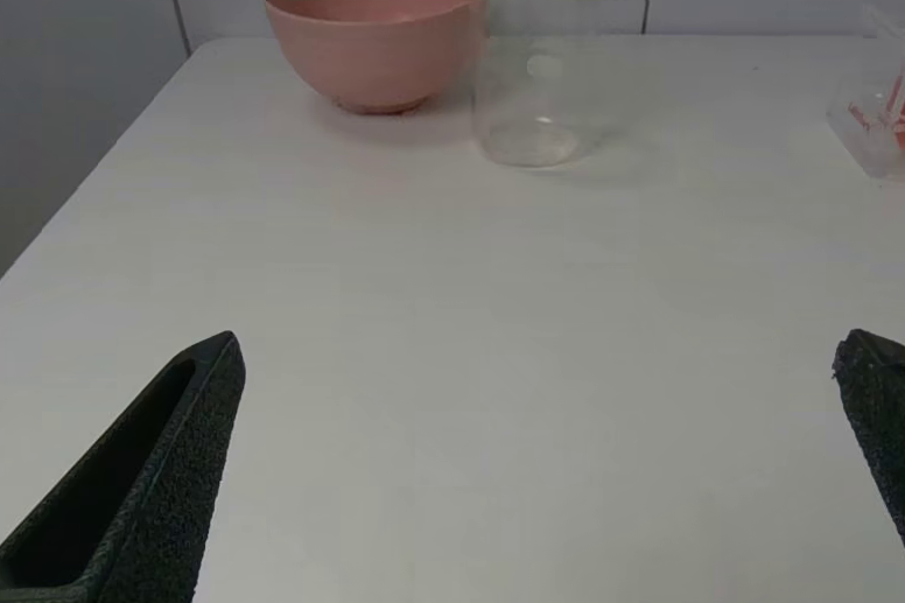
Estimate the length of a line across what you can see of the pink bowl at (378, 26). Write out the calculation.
Physical size ≈ 13.3 cm
Edge pixels: (278, 38), (479, 38)
Apparent size = 479 − 278 = 201 px
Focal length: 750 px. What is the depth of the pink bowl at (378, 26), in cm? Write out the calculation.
Distance = focal length × physical size ÷ apparent size = 750 × 13.3 ÷ 201 = 49.6 cm
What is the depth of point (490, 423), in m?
0.317
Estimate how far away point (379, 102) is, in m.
0.514
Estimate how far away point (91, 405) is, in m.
0.329
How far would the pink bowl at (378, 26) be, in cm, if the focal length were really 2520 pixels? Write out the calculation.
Distance = focal length × physical size ÷ apparent size = 2520 × 13.3 ÷ 201 = 166.7 cm
